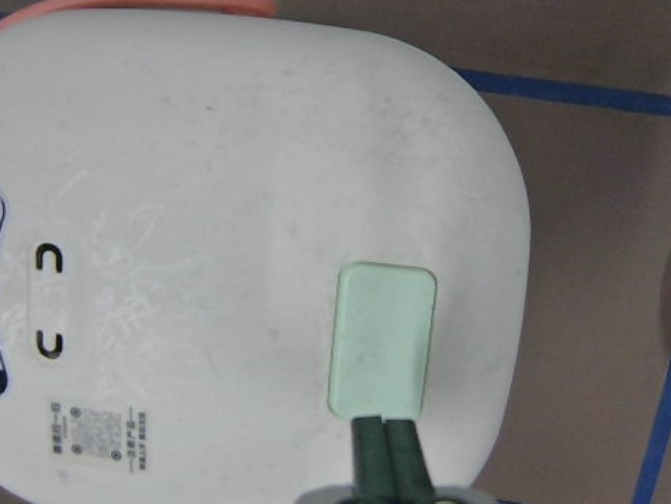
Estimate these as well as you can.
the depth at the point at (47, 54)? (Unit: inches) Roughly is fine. 7 inches
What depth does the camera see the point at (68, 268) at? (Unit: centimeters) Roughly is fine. 18 centimeters
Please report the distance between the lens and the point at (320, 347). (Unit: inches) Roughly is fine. 7 inches
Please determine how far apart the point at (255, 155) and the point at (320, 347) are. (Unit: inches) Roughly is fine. 2 inches
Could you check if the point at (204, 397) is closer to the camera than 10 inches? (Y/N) Y
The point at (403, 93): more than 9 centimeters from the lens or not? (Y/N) Y
